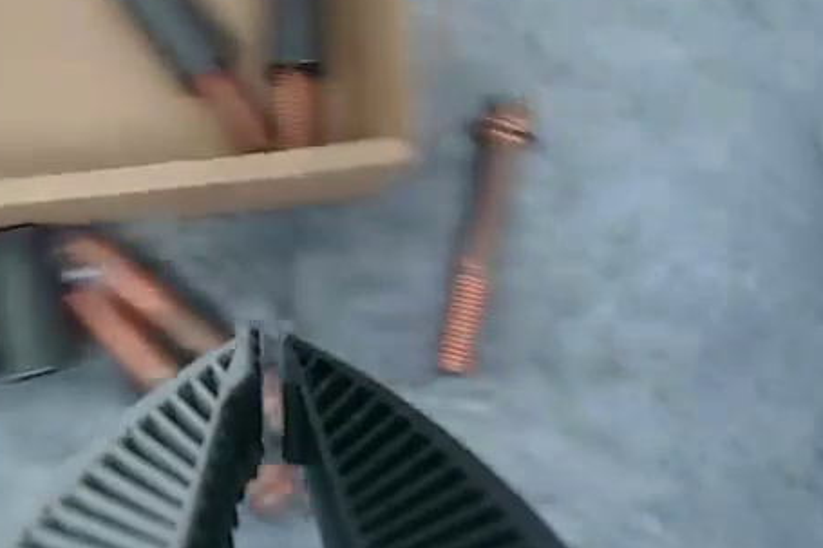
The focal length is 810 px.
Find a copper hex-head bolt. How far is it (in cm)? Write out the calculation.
Pixel: (501, 134)
Endpoints: (466, 374), (509, 104)
Size in the image = √((509 − 466)² + (374 − 104)²) = 273 px
Physical size ≈ 7.6 cm
Distance from the camera = focal length × physical size / size in the image = 810 × 7.6 / 273 = 22.5 cm
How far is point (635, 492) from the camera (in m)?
0.216
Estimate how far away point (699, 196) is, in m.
0.234
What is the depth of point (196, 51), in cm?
20.1
